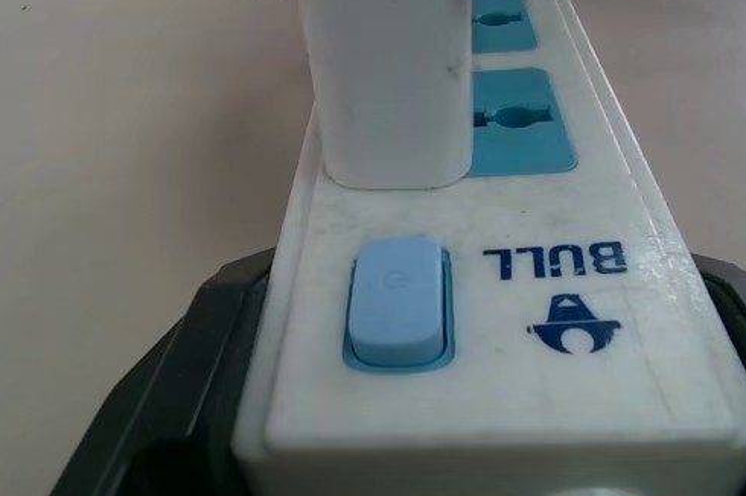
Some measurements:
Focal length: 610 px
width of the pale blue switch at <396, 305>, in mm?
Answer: approx. 12 millimeters
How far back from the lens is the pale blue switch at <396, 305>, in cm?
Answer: approx. 7 centimeters
